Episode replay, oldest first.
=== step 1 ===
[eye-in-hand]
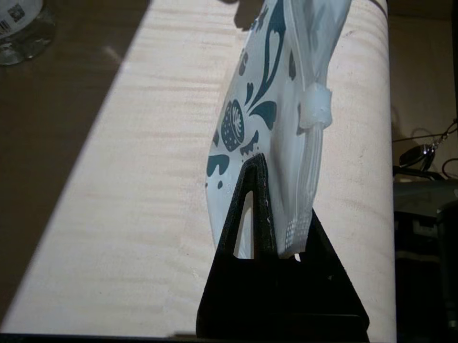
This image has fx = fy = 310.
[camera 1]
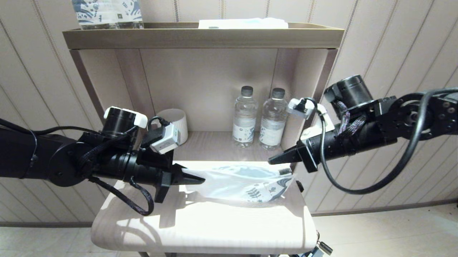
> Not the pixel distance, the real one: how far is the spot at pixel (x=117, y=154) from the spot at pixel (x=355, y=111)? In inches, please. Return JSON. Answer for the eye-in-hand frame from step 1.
{"estimate_in": 6.5}
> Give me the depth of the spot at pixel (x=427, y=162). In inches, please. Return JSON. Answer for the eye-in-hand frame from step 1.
{"estimate_in": 19.6}
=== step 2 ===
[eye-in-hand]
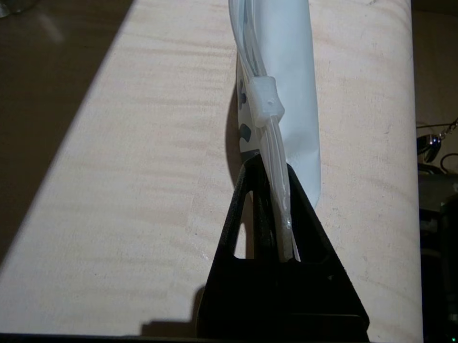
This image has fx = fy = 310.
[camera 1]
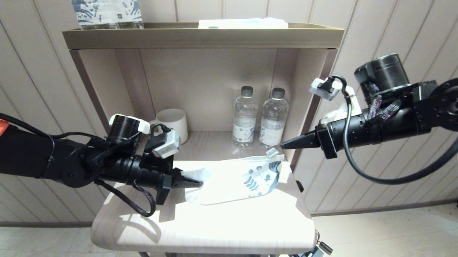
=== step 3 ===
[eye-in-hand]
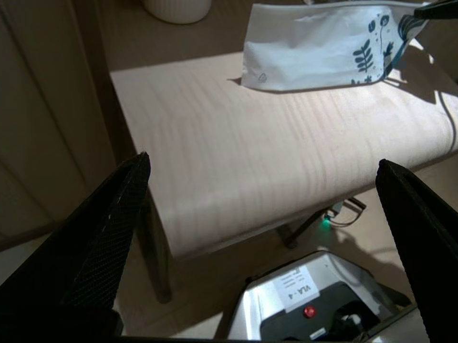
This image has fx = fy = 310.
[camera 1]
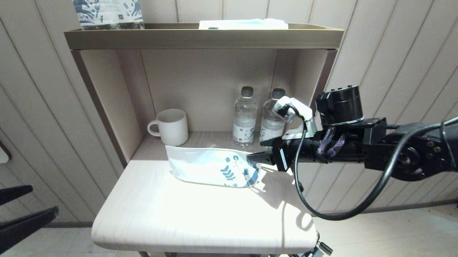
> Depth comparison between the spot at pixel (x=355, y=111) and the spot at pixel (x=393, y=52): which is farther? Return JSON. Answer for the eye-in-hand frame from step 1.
{"estimate": "spot at pixel (x=393, y=52)"}
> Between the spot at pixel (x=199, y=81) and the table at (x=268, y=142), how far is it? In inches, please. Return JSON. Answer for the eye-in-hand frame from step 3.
{"estimate_in": 4.1}
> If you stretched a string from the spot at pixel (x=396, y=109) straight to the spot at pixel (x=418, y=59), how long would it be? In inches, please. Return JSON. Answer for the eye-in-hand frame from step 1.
{"estimate_in": 11.0}
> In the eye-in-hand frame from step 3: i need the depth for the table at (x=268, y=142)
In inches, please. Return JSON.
{"estimate_in": 12.8}
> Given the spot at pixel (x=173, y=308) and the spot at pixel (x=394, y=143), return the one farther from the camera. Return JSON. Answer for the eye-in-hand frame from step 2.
{"estimate": "spot at pixel (x=394, y=143)"}
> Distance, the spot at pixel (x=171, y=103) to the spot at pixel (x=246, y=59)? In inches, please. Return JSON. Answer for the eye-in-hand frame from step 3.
{"estimate_in": 3.8}
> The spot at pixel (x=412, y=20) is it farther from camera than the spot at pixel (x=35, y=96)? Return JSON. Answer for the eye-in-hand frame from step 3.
{"estimate": false}
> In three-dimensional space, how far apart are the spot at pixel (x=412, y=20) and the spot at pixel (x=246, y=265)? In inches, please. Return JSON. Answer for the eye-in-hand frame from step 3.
{"estimate_in": 32.9}
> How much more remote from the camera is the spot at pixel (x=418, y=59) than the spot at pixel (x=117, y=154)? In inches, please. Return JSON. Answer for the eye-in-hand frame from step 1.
{"estimate_in": 39.3}
